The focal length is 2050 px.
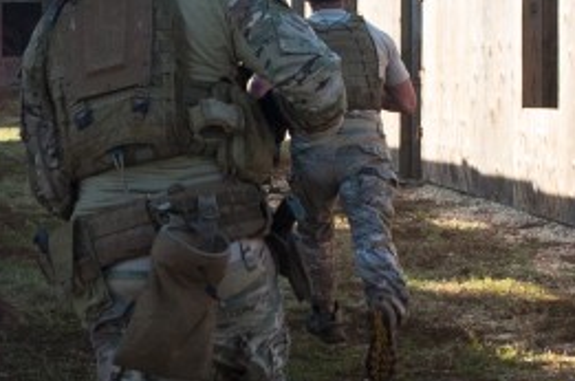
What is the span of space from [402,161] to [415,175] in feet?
1.13

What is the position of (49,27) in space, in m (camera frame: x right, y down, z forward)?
(-0.54, -0.37, 4.68)

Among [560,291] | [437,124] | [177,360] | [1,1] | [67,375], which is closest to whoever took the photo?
[177,360]

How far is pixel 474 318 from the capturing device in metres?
10.8

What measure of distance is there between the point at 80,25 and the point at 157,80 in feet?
0.79

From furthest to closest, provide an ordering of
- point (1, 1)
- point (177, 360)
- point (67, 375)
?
point (1, 1) → point (67, 375) → point (177, 360)

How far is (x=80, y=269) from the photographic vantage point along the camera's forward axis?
453cm

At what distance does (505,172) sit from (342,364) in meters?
7.90

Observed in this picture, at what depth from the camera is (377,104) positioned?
893 cm

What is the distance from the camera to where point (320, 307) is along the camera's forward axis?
31.4ft

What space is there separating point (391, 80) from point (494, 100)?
834 cm

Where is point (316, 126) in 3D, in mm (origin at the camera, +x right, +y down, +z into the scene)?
(64, -144, 4604)

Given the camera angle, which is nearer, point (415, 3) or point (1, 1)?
point (415, 3)

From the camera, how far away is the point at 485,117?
1744 cm

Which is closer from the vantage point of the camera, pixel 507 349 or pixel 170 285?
pixel 170 285

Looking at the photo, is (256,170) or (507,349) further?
(507,349)

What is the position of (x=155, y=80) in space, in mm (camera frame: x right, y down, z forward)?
(-292, -243, 4513)

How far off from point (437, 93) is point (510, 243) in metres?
4.77

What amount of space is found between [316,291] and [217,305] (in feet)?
17.1

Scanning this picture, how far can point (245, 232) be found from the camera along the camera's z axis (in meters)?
4.60

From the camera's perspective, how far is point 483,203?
17463mm

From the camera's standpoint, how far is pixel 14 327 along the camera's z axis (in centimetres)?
1027

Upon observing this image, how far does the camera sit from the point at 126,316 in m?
4.48
